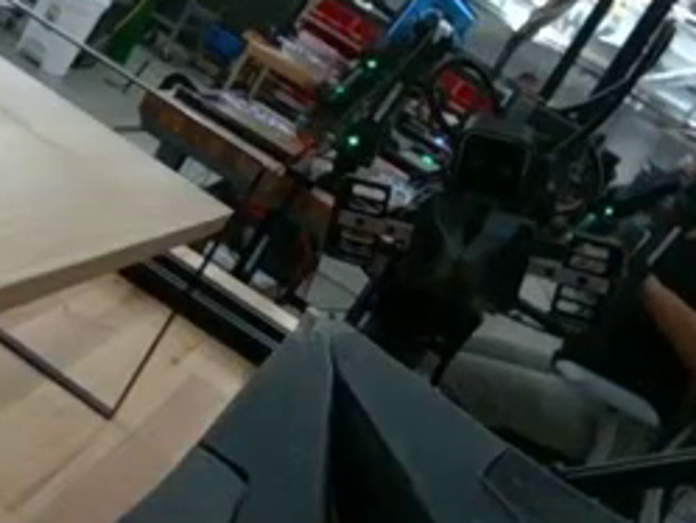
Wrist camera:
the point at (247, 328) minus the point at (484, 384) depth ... -1.46 m
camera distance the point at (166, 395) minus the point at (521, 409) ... -1.61 m
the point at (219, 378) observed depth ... 0.69 m
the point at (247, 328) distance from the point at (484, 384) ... 1.53 m
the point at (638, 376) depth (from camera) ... 2.20 m
